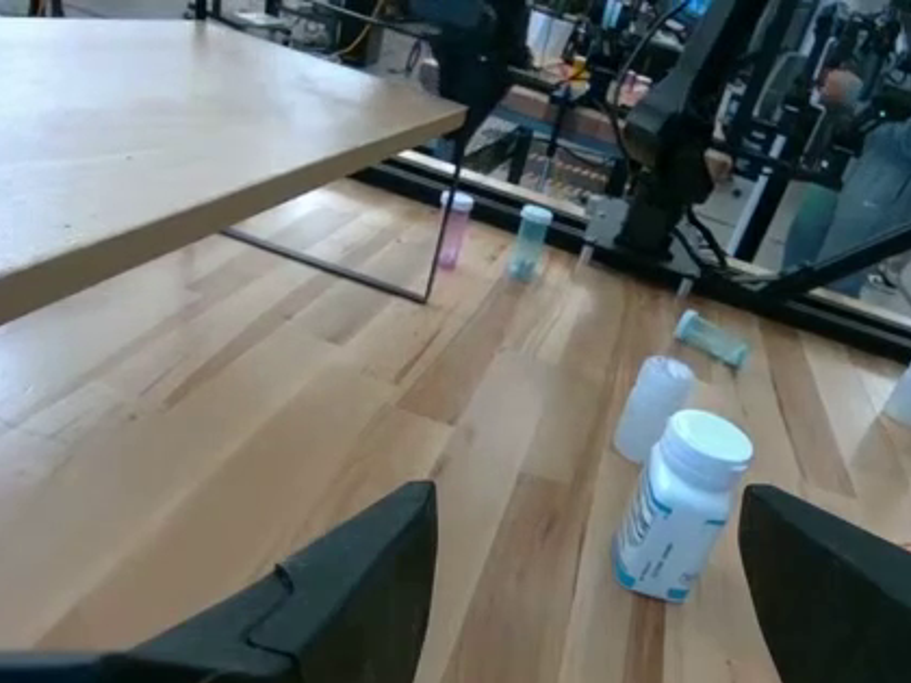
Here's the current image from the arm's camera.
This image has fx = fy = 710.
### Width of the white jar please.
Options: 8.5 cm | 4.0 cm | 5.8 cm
4.0 cm

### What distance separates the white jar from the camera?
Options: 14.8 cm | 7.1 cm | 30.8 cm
30.8 cm

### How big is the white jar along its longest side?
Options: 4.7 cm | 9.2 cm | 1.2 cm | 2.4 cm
9.2 cm

